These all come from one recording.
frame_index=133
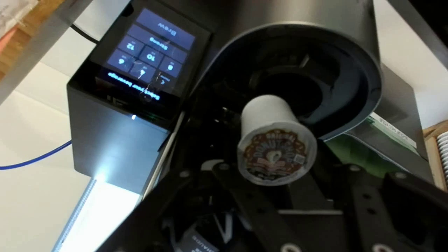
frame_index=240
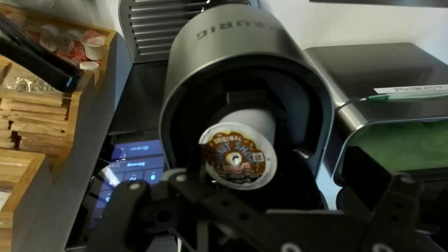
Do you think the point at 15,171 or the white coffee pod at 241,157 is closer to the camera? the white coffee pod at 241,157
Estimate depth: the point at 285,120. roughly 18.1 centimeters
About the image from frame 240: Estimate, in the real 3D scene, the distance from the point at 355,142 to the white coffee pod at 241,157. roughly 31.3 centimeters
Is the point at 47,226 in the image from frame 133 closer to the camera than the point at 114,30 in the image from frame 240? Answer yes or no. no
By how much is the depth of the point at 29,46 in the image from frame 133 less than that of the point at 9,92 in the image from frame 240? 10.1 centimeters
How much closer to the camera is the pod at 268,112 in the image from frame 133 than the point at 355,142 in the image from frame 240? 24.8 centimeters
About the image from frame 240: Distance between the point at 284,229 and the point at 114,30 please roughly 41.2 centimeters
